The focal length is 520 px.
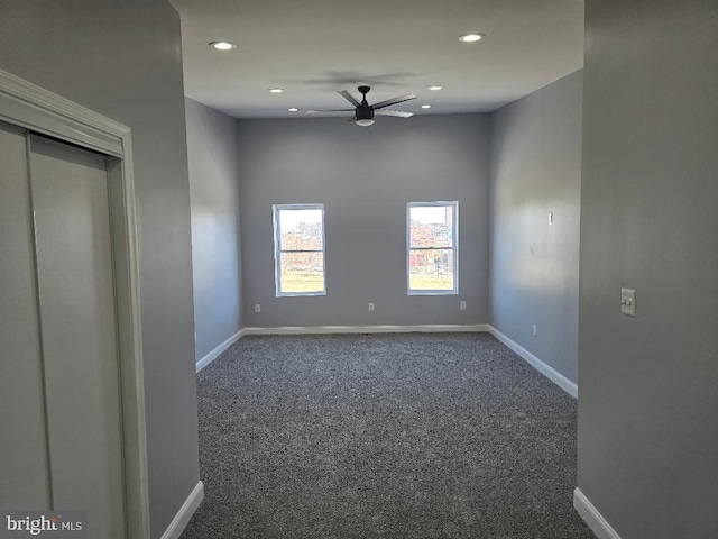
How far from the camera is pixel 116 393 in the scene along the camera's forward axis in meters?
2.17

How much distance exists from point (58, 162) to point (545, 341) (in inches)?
190

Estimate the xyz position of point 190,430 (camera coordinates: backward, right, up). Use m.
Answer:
(-2.90, -0.94, -0.90)

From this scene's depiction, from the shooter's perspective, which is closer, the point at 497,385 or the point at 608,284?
the point at 608,284

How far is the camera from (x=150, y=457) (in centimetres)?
237

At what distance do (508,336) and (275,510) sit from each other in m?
4.41

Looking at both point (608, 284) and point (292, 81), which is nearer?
point (608, 284)

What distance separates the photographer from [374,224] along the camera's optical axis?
7.35 meters

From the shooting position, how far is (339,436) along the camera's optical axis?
386 cm

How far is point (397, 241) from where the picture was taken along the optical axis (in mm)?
7371

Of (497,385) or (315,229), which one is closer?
(497,385)

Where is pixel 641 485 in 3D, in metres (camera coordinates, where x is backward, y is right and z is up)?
(-2.18, 1.18, -0.90)

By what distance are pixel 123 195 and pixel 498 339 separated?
18.6 ft

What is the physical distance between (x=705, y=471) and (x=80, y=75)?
251cm

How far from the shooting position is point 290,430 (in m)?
3.98

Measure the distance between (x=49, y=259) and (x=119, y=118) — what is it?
0.68 m

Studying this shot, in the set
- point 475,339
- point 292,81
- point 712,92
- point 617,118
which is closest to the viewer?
point 712,92

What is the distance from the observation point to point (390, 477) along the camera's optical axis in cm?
321

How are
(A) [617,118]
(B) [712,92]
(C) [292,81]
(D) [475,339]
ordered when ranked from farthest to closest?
(D) [475,339], (C) [292,81], (A) [617,118], (B) [712,92]

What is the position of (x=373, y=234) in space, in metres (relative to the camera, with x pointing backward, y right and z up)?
(-7.36, 0.20, 0.50)

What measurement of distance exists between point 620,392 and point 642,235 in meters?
0.72

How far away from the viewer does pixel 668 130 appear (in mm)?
1935

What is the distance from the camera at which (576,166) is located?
4652mm
